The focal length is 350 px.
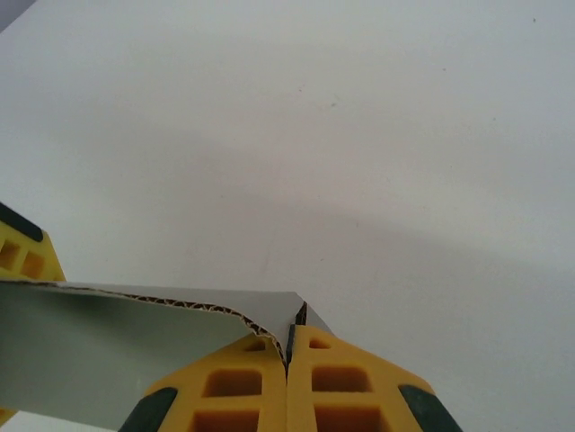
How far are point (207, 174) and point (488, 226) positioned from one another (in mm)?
199

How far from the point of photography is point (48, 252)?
136mm

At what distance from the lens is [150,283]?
0.782ft

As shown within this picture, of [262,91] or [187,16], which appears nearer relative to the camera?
[262,91]

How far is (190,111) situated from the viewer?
0.320m

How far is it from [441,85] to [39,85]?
43.2 cm

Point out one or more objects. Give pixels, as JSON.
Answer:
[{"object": "grey panel", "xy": [99, 355]}]

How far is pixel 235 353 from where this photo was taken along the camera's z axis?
0.077 m

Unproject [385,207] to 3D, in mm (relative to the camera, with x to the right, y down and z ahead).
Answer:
(62, -5, 227)

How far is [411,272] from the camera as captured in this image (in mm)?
203

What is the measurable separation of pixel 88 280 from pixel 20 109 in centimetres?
26.4

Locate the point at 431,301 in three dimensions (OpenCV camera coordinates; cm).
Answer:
(7.8, 4.8, 19.3)

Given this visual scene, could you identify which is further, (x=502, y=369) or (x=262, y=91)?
(x=262, y=91)

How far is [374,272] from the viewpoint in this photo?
0.683 feet

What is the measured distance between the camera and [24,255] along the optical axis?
126 millimetres

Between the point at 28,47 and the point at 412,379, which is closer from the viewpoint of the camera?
the point at 412,379

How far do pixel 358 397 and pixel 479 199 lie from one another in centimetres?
19.3

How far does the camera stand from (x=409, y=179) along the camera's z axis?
0.768ft
